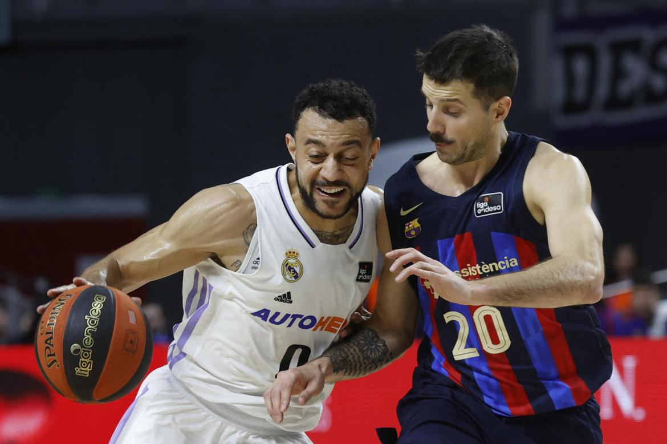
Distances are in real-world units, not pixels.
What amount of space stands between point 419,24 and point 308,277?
51.2 feet

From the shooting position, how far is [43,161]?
26.1 m

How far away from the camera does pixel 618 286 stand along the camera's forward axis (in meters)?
17.1

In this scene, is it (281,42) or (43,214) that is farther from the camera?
(43,214)

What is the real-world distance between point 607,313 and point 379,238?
7850mm

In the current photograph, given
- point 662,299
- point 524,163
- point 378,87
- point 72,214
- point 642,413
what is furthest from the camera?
point 72,214

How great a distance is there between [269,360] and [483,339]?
0.96m

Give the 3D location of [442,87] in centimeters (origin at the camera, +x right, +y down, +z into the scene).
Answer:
(43, -54, 673)

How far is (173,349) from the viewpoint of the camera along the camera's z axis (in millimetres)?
7656

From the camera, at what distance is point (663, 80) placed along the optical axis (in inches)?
832

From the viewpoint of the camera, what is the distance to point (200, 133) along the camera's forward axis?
23.1 meters

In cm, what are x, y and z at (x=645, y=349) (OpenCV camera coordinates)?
(187, 77, 1013)

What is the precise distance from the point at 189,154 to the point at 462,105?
16.7 meters

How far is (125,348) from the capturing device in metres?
6.59

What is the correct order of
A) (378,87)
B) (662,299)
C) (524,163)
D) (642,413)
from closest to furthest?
(524,163) → (642,413) → (662,299) → (378,87)

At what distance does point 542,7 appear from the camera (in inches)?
861

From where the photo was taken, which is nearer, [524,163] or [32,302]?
[524,163]

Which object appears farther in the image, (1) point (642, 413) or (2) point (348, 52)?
(2) point (348, 52)

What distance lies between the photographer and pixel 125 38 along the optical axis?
2453 centimetres

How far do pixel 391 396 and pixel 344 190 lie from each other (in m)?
3.50

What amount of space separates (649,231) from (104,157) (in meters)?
8.23

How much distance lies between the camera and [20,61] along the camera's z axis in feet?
84.3

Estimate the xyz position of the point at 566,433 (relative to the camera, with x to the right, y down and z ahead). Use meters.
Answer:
(0.93, 0.84, 6.70)
